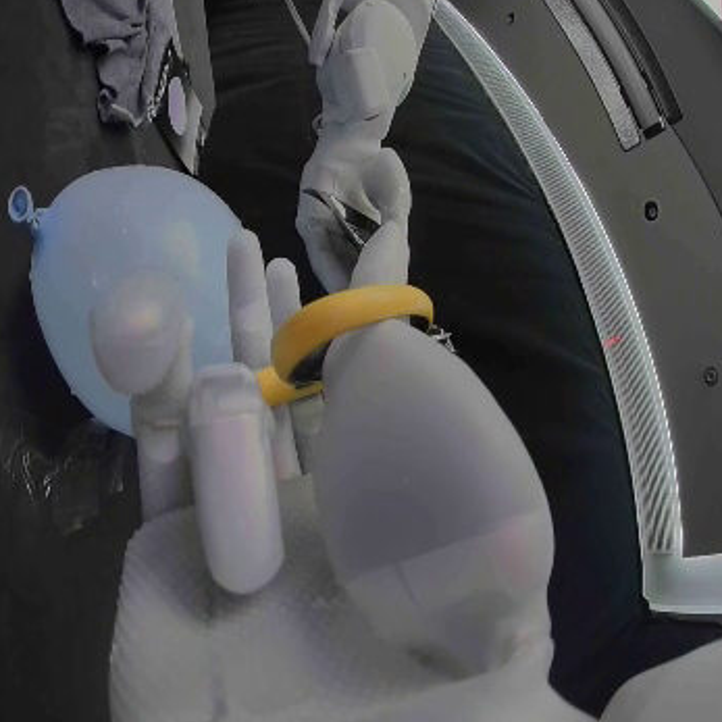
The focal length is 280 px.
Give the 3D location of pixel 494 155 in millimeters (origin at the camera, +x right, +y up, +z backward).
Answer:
(761, 918, -1312)

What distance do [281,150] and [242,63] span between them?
2.177ft

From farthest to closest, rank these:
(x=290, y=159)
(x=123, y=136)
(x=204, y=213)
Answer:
(x=290, y=159) > (x=123, y=136) > (x=204, y=213)

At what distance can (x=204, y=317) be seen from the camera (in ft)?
0.500

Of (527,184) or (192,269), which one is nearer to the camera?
(192,269)

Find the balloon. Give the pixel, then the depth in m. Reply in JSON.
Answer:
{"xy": [134, 223], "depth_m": 0.116}

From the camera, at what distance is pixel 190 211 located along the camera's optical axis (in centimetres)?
14.8

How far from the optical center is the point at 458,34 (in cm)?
159.3

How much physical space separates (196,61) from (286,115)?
2.237ft

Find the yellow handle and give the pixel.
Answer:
(346, 325)

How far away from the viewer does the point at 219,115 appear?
0.897 metres

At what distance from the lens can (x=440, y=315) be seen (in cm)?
92.9

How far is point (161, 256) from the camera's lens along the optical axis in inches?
5.05

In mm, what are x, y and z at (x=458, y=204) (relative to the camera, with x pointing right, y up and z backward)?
(429, 538, -1103)

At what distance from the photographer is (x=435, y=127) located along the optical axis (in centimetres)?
121.9

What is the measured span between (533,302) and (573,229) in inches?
22.31

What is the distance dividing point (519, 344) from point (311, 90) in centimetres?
128.4

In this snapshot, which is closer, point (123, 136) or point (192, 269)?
point (192, 269)

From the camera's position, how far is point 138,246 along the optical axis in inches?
4.64
